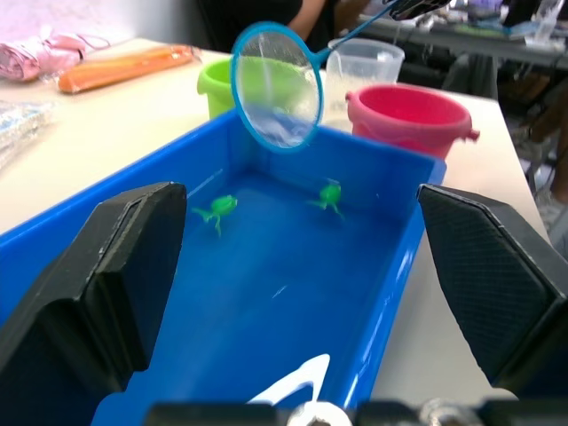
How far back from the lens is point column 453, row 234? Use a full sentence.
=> The distance from the camera to point column 453, row 234 is 81 millimeters.
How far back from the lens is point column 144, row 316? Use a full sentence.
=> The distance from the camera to point column 144, row 316 is 67 millimeters.
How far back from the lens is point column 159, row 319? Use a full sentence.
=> The distance from the camera to point column 159, row 319 is 76 millimeters.
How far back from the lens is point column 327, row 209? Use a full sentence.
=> The distance from the camera to point column 327, row 209 is 321 millimeters.
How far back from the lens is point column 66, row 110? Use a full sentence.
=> The distance from the camera to point column 66, row 110 is 500 millimeters.
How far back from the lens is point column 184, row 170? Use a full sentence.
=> The distance from the camera to point column 184, row 170 is 265 millimeters.
